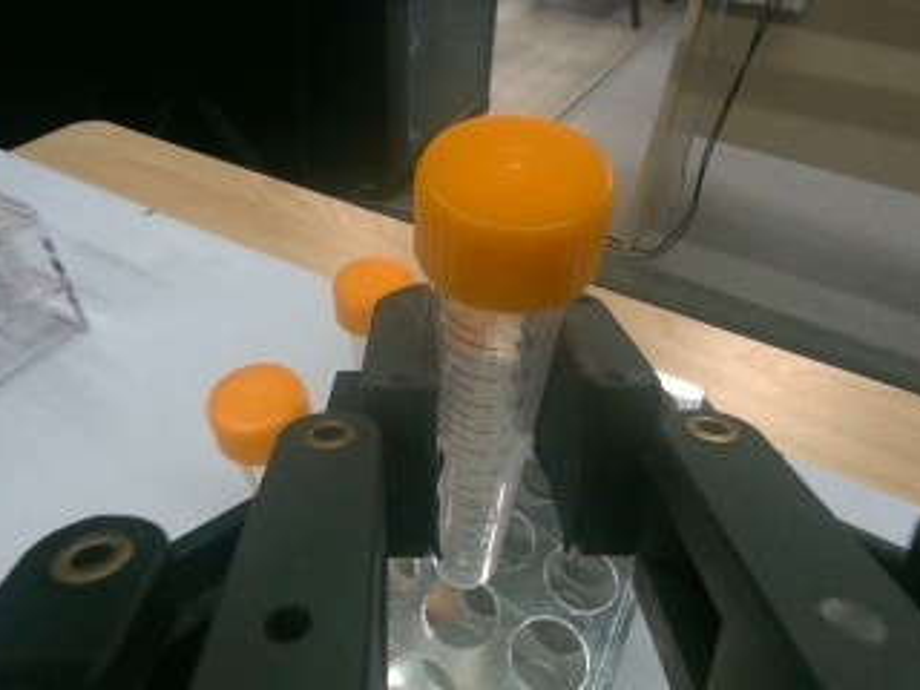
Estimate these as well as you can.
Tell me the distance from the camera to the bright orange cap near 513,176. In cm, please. approx. 5.6cm
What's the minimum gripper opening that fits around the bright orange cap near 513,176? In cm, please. approx. 1.7cm
